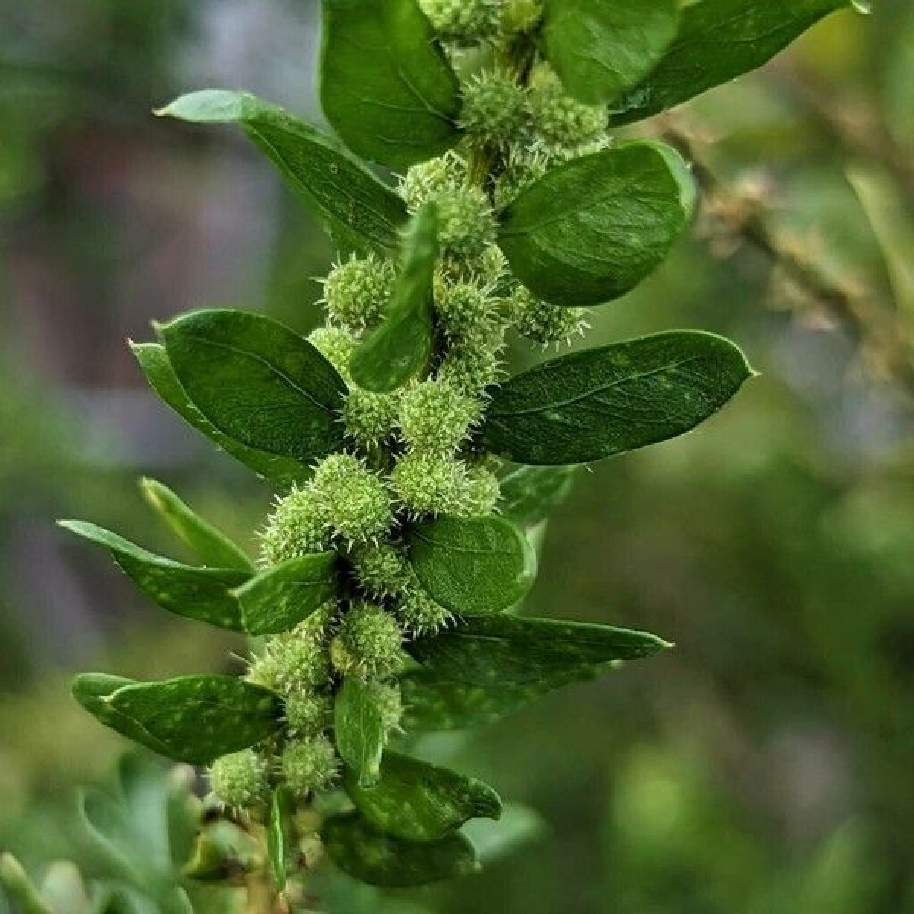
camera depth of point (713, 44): 13.3cm.
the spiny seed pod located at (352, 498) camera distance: 13.8cm.
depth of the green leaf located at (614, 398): 13.9cm.
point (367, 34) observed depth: 12.9cm.
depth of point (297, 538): 14.2cm.
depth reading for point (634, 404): 13.8cm.
